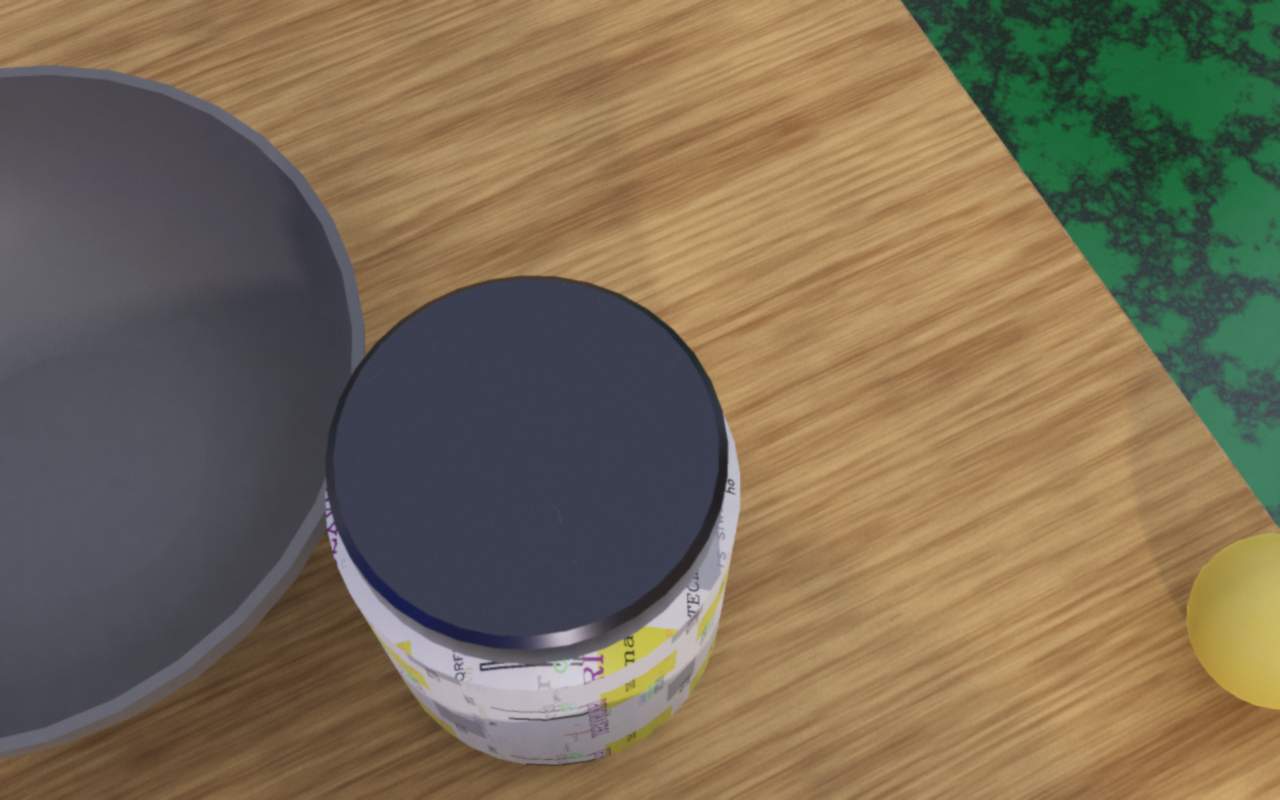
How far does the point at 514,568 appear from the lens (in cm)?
27.8

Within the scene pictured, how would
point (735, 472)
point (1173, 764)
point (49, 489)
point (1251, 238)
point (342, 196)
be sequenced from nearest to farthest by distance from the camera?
point (735, 472) → point (1173, 764) → point (49, 489) → point (342, 196) → point (1251, 238)

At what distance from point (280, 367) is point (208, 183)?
0.173 feet

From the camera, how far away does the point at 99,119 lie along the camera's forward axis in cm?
39.0

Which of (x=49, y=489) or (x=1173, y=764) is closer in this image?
(x=1173, y=764)

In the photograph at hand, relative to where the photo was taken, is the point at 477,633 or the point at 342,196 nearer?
the point at 477,633

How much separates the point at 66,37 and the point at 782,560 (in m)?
0.276

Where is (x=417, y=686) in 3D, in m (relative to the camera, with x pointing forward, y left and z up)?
(0.329, 0.050, -0.064)

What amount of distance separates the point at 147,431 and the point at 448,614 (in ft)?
0.538

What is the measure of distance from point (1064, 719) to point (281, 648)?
0.201m

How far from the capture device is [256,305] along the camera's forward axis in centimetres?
40.0

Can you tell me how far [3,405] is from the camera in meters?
0.405

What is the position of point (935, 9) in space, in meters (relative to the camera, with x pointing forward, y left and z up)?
(1.260, -0.253, 0.334)

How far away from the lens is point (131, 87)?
0.377 meters

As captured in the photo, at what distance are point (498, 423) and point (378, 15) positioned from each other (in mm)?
221

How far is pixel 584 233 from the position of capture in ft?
1.416

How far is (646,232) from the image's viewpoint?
43.2cm

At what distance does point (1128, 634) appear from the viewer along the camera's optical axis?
0.383 m

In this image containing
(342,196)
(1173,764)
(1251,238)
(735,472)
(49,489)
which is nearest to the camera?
(735,472)

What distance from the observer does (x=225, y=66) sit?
45.6 cm

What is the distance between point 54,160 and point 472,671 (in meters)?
0.205

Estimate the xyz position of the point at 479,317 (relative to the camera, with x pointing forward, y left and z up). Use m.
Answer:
(0.299, 0.033, 0.017)

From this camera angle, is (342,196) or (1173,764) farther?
(342,196)
